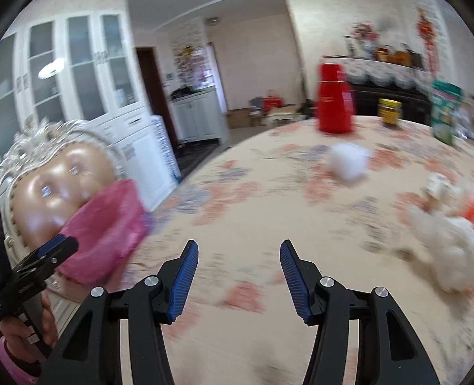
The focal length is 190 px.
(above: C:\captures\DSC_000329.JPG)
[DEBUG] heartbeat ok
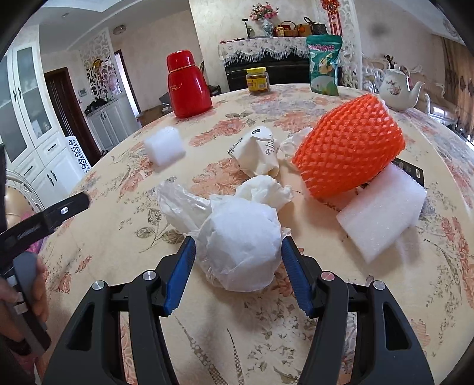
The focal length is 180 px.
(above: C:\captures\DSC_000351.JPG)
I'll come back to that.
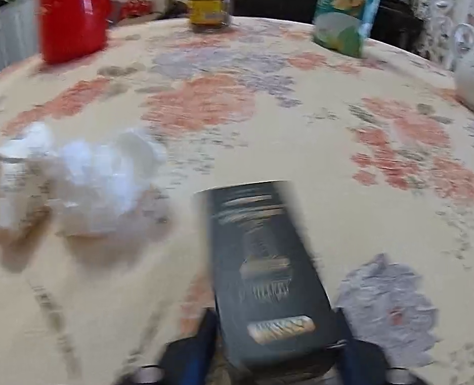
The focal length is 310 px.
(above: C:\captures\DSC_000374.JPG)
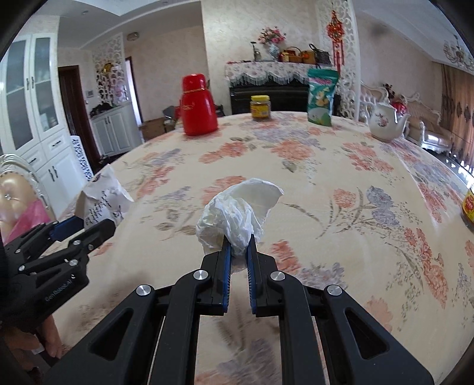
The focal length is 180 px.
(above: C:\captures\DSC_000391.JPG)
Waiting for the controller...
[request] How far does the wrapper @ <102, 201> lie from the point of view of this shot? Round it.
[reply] 14cm.
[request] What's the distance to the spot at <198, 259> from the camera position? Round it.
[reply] 21cm.
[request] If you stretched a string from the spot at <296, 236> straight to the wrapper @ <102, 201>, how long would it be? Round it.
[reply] 23cm.
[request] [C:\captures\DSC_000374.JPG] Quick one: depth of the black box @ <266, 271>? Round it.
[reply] 11cm.
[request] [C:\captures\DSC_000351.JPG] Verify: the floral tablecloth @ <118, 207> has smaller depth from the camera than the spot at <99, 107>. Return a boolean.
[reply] True
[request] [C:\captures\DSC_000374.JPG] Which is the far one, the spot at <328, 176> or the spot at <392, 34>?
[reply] The spot at <392, 34>.
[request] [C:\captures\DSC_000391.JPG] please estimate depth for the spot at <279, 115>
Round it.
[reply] 81cm.
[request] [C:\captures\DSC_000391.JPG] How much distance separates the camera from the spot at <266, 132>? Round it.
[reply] 60cm.
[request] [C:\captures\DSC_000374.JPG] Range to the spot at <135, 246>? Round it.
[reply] 17cm.
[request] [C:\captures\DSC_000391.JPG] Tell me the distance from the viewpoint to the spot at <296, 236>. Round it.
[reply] 23cm.
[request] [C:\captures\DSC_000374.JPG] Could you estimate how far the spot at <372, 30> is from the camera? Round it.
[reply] 196cm.
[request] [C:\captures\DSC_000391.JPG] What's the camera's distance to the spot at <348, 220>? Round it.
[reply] 24cm.
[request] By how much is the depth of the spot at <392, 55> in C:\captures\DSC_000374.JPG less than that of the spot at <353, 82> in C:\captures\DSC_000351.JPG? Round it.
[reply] 110cm.
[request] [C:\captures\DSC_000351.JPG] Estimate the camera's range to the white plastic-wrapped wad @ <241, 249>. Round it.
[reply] 11cm.
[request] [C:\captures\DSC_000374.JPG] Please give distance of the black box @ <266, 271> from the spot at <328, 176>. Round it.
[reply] 13cm.
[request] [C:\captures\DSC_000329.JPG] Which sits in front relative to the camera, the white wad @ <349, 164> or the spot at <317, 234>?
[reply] The spot at <317, 234>.
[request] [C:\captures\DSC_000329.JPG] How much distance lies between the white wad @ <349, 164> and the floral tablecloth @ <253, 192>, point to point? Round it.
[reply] 19cm.
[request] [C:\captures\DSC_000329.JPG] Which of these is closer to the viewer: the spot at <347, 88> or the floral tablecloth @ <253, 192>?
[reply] The floral tablecloth @ <253, 192>.
